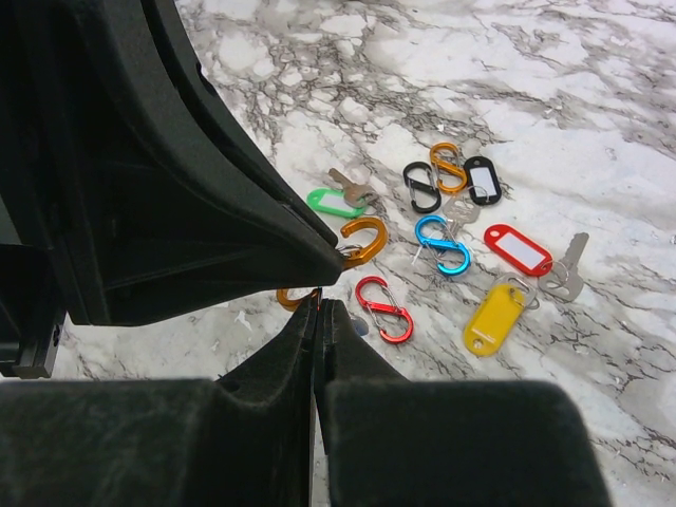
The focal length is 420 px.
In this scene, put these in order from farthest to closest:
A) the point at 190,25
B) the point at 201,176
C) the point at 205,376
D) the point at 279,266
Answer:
the point at 190,25 > the point at 205,376 > the point at 279,266 > the point at 201,176

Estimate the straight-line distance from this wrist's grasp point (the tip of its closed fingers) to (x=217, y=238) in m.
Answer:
0.046

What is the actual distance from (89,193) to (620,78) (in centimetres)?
40.3

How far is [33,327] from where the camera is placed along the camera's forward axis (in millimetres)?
104

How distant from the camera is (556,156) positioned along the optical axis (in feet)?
1.017

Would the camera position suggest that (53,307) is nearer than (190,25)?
Yes

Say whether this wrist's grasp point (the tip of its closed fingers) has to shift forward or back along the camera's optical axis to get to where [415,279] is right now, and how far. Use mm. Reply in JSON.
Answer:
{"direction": "forward", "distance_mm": 131}

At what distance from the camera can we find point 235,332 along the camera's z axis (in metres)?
0.287

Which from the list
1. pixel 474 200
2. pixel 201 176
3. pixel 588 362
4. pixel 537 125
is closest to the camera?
pixel 201 176

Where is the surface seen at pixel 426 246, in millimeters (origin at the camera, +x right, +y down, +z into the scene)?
(60, -6, 290)

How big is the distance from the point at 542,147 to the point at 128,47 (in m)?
0.319

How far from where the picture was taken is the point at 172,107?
0.083 m

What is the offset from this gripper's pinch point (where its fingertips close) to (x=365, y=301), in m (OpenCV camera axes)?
(0.024, 0.012, 0.124)

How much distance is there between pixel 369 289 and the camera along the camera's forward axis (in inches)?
11.15

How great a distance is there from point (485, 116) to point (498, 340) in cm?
19.6

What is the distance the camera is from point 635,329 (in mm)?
236

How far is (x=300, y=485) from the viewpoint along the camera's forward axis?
0.071m

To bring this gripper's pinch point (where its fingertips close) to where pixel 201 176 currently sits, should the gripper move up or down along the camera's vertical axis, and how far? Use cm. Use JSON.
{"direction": "up", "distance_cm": 3.5}

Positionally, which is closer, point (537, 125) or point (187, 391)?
point (187, 391)

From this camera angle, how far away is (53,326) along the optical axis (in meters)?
0.107

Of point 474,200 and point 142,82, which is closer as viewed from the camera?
point 142,82

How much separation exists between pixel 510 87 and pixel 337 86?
0.159 metres

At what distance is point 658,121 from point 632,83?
0.151ft

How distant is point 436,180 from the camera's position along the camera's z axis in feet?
1.051

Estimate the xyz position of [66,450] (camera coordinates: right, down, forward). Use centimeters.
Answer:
(-2.0, 1.4, 3.1)

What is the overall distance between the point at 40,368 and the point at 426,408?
4.23 inches

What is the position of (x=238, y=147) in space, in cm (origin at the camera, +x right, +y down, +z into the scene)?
(-2.8, -3.0, 11.4)
